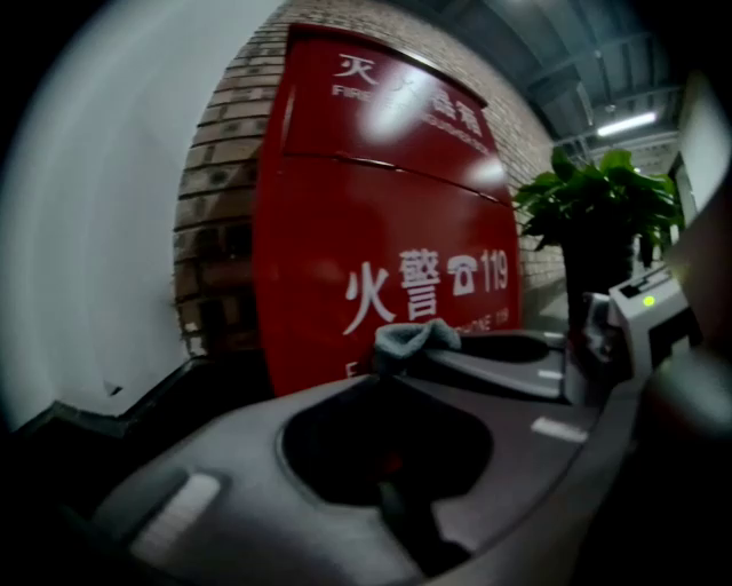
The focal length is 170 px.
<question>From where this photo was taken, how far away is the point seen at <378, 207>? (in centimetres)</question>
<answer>around 13 cm</answer>
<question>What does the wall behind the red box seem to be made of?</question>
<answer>Brick</answer>
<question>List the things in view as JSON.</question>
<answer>["red fire extinguisher box", "grey cloth", "green potted plant", "brick wall", "white wall", "ceiling light", "grey gripper"]</answer>
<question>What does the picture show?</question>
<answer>A wide-angle view from a grey gripper in a hallway shows a red fire extinguisher box with white lettering against a brick wall, with a grey cloth and a leafy green plant nearby.</answer>
